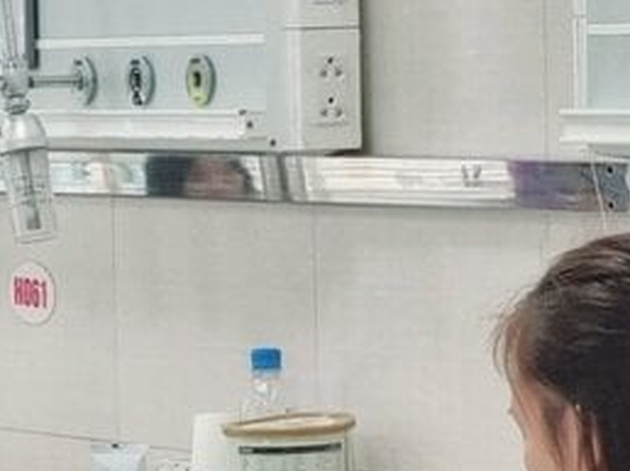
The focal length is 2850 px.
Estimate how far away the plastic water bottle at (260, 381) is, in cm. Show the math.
Edge pixels: (263, 345), (263, 417)
Actual size ≈ 10.4 cm
Size in pixels = 417 - 345 = 72 px
Distance from the camera = focal length × actual size / size in pixels = 2850 × 10.4 / 72 = 411.7 cm
